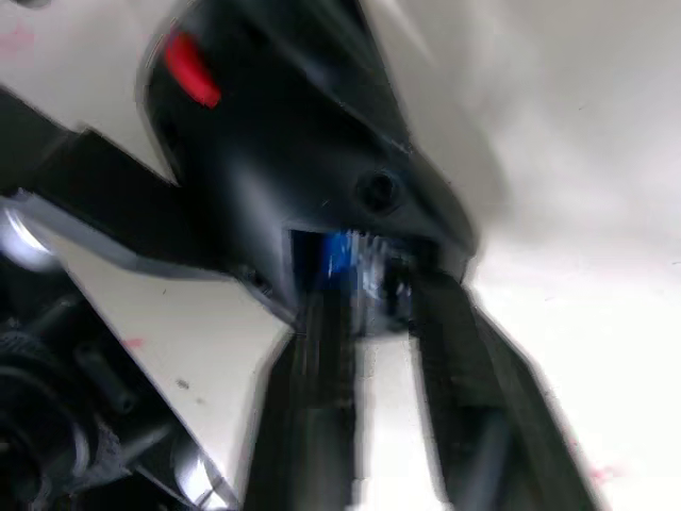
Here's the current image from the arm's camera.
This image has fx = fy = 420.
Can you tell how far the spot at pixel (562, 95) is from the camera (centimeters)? 9.5
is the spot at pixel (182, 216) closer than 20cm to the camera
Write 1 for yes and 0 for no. 1
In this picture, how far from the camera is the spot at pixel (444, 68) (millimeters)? 100
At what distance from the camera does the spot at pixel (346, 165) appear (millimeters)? 88
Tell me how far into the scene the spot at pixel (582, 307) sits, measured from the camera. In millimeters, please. 109
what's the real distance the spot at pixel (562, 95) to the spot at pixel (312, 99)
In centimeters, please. 5.9
